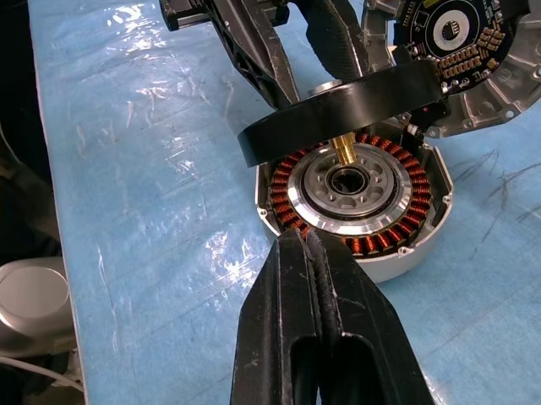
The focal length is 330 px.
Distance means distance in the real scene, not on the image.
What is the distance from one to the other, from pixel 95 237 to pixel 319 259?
0.173 meters

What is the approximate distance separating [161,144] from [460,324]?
214mm

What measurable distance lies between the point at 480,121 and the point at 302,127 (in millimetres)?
91

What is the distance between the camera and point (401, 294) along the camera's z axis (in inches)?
6.01

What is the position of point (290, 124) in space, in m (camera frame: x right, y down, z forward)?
(0.008, -0.025, 0.105)

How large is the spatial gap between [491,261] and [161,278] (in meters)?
0.164

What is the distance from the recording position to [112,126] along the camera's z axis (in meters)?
0.272

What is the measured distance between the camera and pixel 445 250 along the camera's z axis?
0.162 m

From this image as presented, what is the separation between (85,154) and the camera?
25.6 centimetres

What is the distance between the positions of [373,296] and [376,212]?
0.067 metres

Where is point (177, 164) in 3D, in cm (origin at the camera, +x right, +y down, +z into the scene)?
(-6.1, -2.7, 23.1)

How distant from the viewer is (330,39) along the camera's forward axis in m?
0.148

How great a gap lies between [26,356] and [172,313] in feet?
0.741

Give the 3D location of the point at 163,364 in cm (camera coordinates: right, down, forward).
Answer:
(-4.7, 7.4, 15.2)

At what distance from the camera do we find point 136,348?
159 mm

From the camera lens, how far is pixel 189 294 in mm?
171

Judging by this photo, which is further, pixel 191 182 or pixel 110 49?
pixel 110 49

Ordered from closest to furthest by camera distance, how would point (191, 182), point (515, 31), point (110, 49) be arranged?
point (515, 31) < point (191, 182) < point (110, 49)

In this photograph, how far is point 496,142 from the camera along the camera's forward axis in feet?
0.658

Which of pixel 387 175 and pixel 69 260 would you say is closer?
pixel 387 175

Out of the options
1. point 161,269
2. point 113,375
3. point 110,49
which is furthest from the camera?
point 110,49

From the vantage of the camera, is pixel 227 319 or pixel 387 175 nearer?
pixel 387 175

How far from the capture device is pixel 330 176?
0.147m
